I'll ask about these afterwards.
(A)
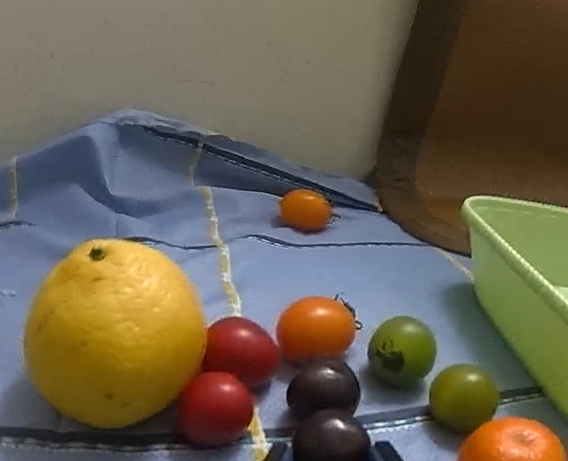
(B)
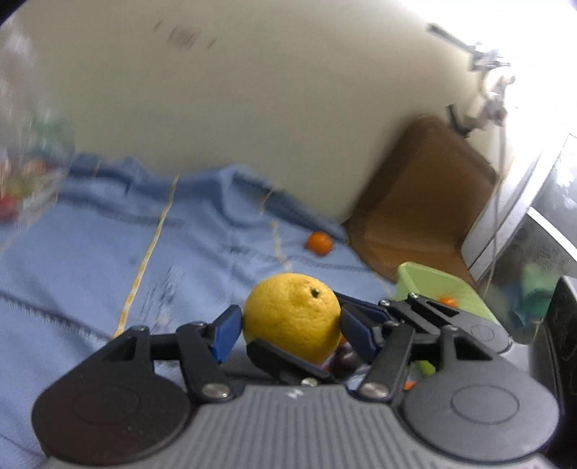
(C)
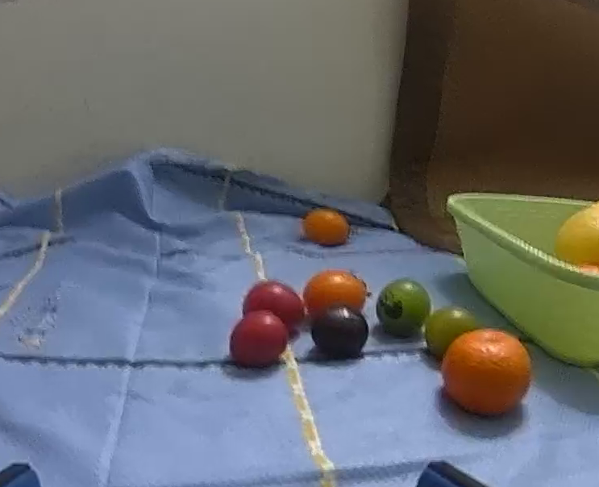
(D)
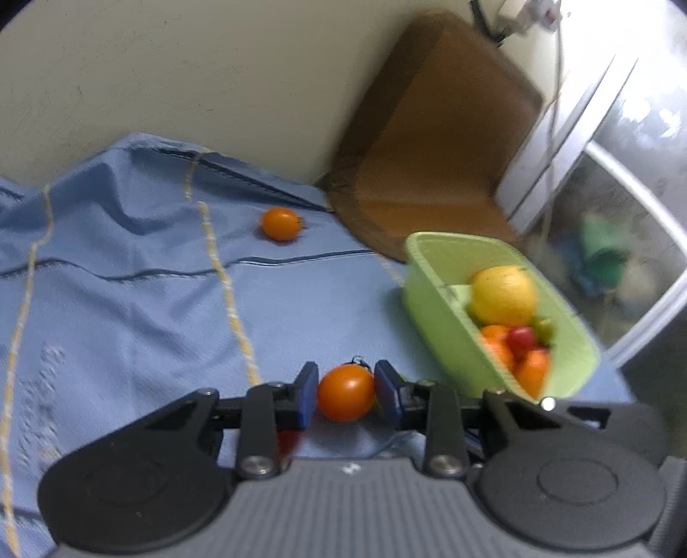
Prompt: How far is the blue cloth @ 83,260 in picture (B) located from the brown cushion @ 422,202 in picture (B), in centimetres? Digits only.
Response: 52.4

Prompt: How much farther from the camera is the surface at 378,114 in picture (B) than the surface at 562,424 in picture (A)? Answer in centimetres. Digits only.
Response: 17.4

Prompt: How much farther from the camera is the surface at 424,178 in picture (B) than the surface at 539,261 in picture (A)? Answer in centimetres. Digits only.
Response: 12.3

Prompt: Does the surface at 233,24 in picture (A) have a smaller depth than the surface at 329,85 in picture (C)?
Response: yes

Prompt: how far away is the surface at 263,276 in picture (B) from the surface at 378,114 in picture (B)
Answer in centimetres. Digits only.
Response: 29.8

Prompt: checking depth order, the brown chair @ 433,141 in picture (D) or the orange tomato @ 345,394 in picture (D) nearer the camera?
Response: orange tomato

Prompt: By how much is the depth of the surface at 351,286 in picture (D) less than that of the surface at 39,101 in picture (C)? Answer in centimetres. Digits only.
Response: 20.6

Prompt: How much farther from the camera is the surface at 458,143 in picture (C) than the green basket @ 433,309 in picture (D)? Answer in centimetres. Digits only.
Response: 32.8

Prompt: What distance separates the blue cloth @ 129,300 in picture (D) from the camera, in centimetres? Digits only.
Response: 16.2

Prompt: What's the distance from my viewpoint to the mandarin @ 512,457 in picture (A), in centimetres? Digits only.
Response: 13.6

